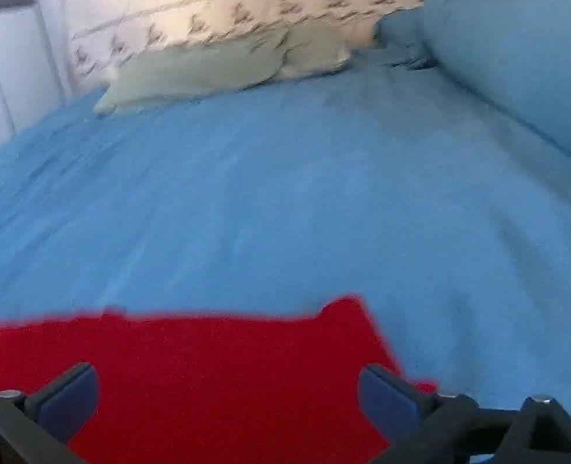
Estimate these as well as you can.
Tell me the distance from the viewpoint to the surface at (x=369, y=319). Use a full sentence. The surface at (x=369, y=319) appears at a camera distance of 25.6 centimetres.
Work out how far the surface at (x=308, y=302) is from the camera's viewpoint. Use a full sentence. The camera sees the surface at (x=308, y=302) at a depth of 29.1 centimetres.
Camera-to-surface at (x=427, y=276) range? Use a full sentence. The depth of the surface at (x=427, y=276) is 30.0 centimetres.
